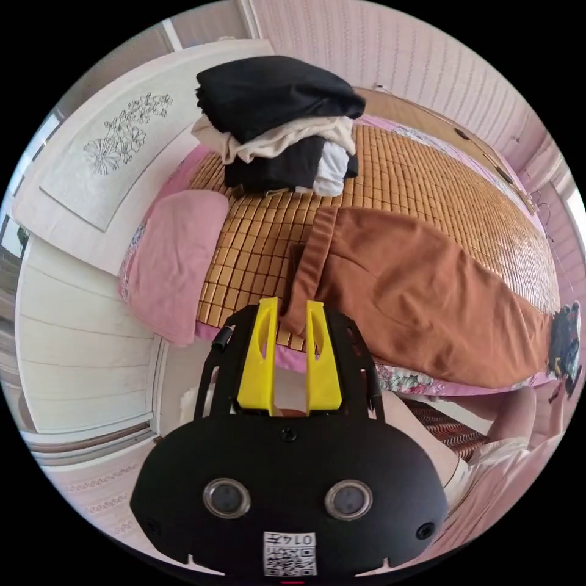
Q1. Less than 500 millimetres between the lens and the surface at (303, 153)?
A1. yep

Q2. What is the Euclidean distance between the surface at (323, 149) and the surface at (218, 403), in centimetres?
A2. about 37.8 centimetres

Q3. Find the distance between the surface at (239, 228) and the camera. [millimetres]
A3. about 364 millimetres

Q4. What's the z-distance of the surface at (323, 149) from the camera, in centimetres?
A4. about 24.4 centimetres

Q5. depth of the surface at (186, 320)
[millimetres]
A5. about 314 millimetres

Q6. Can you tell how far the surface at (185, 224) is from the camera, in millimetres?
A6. about 306 millimetres

